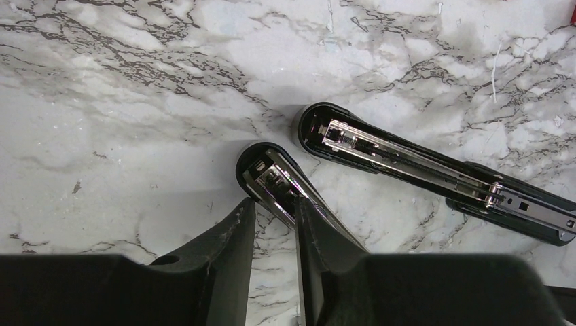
Which of the surface at <373, 122> and the surface at <20, 204> is at the front, depth-wise?
the surface at <20, 204>
How far into the scene is the surface at <428, 142>, counting from the camera? (in m)
0.199m
Given the surface at <436, 18> and the surface at <556, 22>, return the one closer to the camera.
the surface at <436, 18>
What's the camera's distance to the surface at <498, 67>? (in m)
0.202m
I want to know how far the surface at <373, 176> is from the camera. (in m)
0.192m
